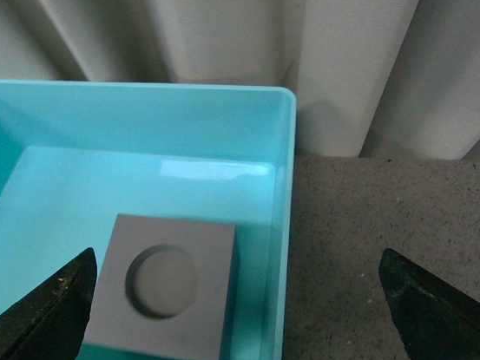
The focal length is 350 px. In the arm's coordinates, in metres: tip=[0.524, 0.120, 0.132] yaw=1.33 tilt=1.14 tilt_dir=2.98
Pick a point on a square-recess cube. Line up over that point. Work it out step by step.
Square-recess cube: pixel (162, 302)
Where the gripper would land: (256, 358)
Offset right in the picture ≈ -0.058 m
Offset up in the picture ≈ 0.026 m
Picture right, in the arm's axes = (cos(yaw), sin(yaw)) = (cos(1.33), sin(1.33)) = (0.238, 0.971)
Picture up, in the arm's axes = (-sin(yaw), cos(yaw)) = (-0.971, 0.238)
Move = offset right * picture right + offset up * picture up = -0.058 * (0.238, 0.971) + 0.026 * (-0.971, 0.238) = (-0.039, -0.050) m
Goal = tip + move = (0.524, 0.120) + (-0.039, -0.050) = (0.485, 0.070) m
Distance to move = sqrt((-0.039)^2 + (-0.050)^2) = 0.063 m
Lined up before the move (within 0.02 m)? 0.063 >= 0.02, so no
